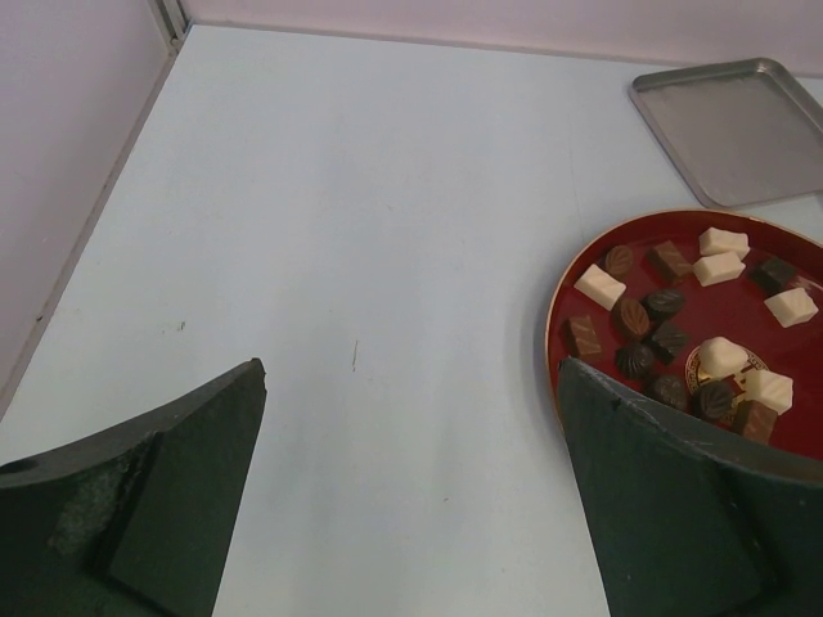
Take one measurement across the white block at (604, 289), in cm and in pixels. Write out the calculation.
Real span: about 3.3 cm
Edges: (583, 274), (617, 299)
Span in the image = sqrt((617 - 583)^2 + (299 - 274)^2) = 42 px
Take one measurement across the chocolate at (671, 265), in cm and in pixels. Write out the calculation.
Real span: about 3.4 cm
Edges: (656, 247), (683, 278)
Span in the image = sqrt((683 - 656)^2 + (278 - 247)^2) = 41 px
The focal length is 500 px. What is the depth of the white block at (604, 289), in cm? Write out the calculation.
Distance = focal length * real span / span in the image = 500 * 3.3 / 42 = 39.3 cm
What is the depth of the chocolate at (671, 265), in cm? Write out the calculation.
Distance = focal length * real span / span in the image = 500 * 3.4 / 41 = 41.5 cm
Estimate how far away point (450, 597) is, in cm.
31.4
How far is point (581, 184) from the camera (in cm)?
47.8
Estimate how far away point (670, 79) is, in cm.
55.2
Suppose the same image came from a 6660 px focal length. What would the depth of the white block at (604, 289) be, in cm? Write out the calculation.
Distance = focal length * real span / span in the image = 6660 * 3.3 / 42 = 523.3 cm
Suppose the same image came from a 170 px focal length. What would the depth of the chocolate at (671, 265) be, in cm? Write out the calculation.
Distance = focal length * real span / span in the image = 170 * 3.4 / 41 = 14.1 cm
